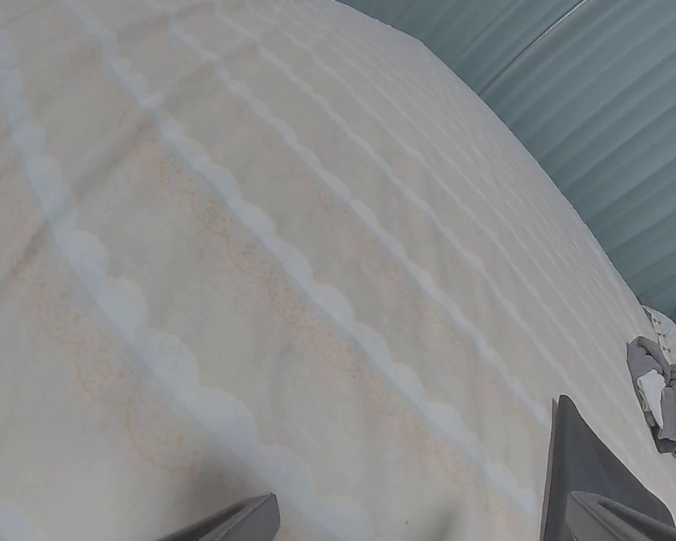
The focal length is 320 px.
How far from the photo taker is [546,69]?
1.116 meters

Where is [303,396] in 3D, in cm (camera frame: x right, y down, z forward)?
(-1.5, 5.0, 12.3)

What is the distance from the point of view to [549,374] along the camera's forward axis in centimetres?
22.8

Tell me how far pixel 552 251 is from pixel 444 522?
473mm

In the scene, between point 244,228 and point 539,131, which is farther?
point 539,131

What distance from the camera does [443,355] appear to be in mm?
176

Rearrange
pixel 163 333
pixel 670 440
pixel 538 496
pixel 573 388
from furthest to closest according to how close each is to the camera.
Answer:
1. pixel 670 440
2. pixel 573 388
3. pixel 538 496
4. pixel 163 333

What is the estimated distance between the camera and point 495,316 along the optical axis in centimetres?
23.1

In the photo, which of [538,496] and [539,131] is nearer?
[538,496]

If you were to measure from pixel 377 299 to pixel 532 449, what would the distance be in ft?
0.487

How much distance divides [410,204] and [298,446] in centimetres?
20.9

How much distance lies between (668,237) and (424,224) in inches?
65.67

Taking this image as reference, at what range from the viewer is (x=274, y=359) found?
128 millimetres

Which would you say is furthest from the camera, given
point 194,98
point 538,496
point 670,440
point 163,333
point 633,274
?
point 633,274

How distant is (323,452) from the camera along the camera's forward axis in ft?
0.363

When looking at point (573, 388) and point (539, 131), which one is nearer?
point (573, 388)

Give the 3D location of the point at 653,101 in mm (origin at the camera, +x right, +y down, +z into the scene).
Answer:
(1236, -832, 888)

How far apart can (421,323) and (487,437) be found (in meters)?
0.080

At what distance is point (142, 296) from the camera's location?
0.118 m

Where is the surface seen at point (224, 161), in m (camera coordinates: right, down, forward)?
(-0.065, -0.062, 0.184)

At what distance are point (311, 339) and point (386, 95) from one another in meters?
0.383

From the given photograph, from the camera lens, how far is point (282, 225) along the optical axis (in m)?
0.176

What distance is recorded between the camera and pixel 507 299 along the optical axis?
259 mm
